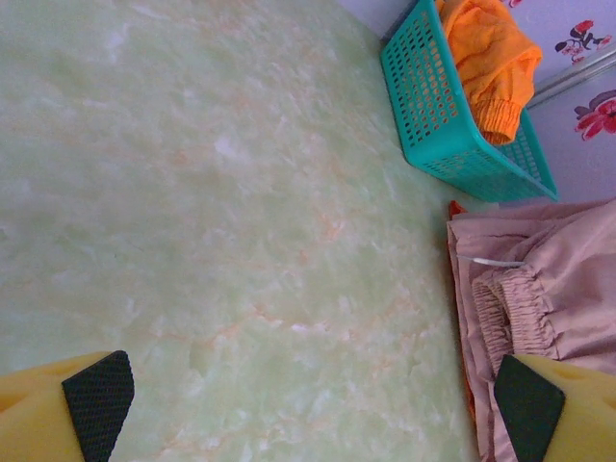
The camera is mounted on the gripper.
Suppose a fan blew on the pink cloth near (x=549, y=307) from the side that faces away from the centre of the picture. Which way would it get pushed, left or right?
left
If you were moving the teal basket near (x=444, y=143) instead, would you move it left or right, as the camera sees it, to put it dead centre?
left
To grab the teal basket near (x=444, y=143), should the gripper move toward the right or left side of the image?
right
